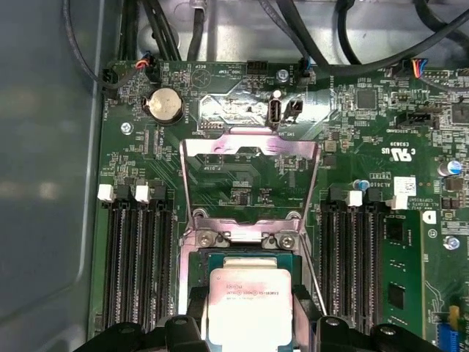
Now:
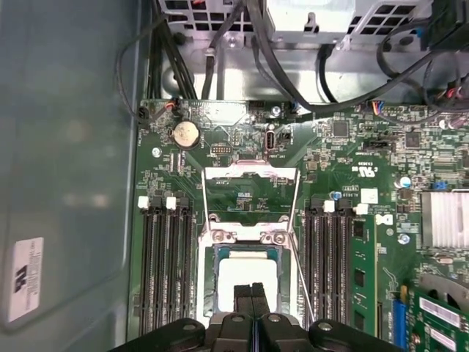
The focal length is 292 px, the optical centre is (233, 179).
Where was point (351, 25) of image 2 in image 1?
out of view
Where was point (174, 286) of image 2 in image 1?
[147, 304]
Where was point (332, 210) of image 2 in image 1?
[359, 203]
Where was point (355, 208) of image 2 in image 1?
[389, 201]
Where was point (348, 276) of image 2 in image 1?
[379, 292]
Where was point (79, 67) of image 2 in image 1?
out of view
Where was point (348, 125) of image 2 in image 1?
[376, 94]
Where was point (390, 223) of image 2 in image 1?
[433, 222]
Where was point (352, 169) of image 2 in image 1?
[383, 151]
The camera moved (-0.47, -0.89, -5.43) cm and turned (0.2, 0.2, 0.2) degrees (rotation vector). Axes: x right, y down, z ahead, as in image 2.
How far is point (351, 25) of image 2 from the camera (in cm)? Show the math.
Match in image 1: out of view, so can't triangulate
Estimated depth ~ 23.3 cm
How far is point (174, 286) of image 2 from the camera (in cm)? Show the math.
Match in image 1: (147, 304)
Lens distortion: small
Corrected for the turn = (147, 304) rotated by (-0.2, -0.2, -0.2) degrees = (146, 306)
Shift in x = 146 - 174 = -28 px
Pixels from centre = 146 - 233 = -87 px
Depth = (focal length * move right - pixels from centre * move ahead) / shift = (292 * (-0.47) - (-87) * (-5.43)) / (-28) = (-137.24 - 472.41) / (-28) = -609.65 / (-28) = 21.8 cm
